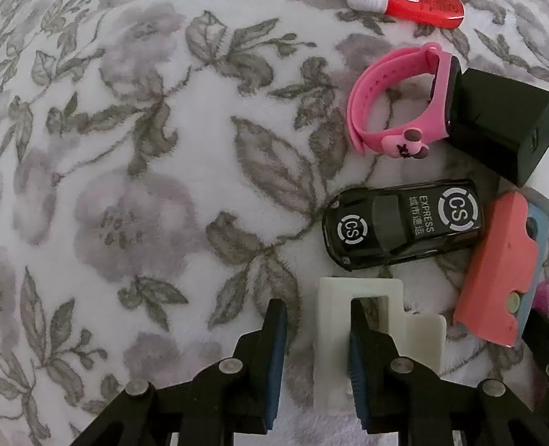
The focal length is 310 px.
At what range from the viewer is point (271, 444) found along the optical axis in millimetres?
115

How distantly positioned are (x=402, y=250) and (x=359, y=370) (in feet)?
0.161

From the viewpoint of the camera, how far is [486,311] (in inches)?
3.95

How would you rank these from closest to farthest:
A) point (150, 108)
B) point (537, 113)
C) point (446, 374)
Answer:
point (537, 113), point (446, 374), point (150, 108)

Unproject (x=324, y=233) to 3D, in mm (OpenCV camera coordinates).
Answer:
(21, 4, 125)

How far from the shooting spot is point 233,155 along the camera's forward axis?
0.456 ft

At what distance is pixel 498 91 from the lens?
0.100m

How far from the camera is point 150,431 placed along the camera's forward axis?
5.8 centimetres

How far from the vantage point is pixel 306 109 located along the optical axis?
0.462 ft

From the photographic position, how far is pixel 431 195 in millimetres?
105

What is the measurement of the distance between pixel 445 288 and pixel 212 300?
0.105m

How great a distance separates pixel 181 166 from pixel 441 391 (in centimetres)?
13.6

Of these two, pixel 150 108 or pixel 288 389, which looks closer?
pixel 288 389

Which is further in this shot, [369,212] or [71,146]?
[71,146]

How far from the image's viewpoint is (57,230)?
14.0 cm

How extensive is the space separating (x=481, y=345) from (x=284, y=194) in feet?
0.396

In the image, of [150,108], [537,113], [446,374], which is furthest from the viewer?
[150,108]

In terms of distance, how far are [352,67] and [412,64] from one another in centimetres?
3.3

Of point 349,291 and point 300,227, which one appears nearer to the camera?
point 349,291

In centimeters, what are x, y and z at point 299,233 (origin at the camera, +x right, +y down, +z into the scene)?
(1.1, 0.4, 13.1)

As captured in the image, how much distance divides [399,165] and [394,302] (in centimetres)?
6.6

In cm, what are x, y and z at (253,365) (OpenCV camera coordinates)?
(-0.7, 4.0, 8.0)

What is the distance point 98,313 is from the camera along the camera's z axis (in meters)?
0.131
